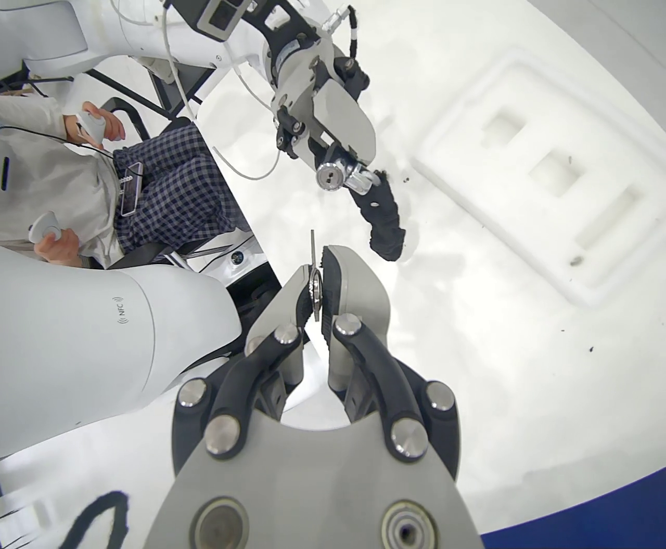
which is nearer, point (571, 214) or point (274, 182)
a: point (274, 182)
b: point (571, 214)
b: point (571, 214)

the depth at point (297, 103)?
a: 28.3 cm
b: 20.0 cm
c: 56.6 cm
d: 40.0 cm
b: 20.0 cm

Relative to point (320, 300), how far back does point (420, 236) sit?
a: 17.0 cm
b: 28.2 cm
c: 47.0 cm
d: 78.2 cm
b: 28.2 cm

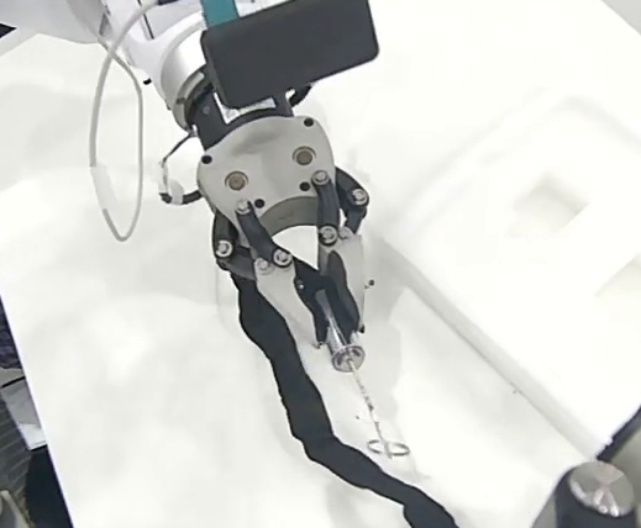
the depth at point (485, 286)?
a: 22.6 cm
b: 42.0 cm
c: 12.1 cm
b: 42.0 cm

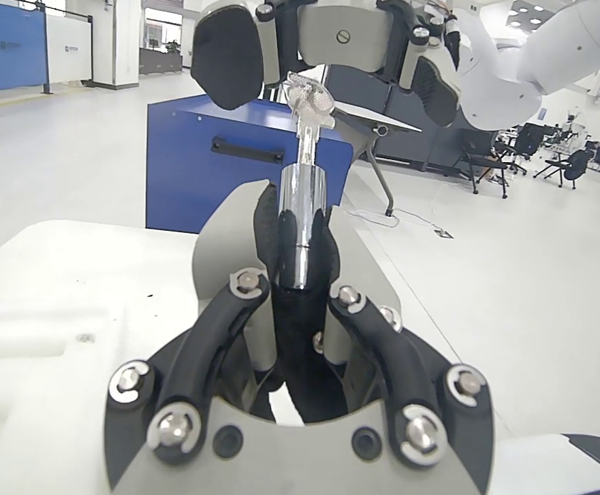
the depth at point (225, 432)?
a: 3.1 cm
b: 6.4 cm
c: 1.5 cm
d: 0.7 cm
b: 6.4 cm

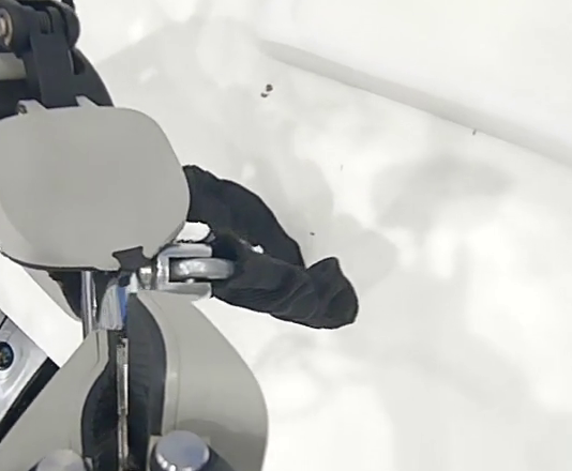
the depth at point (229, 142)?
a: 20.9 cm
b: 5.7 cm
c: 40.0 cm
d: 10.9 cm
c: 40.0 cm

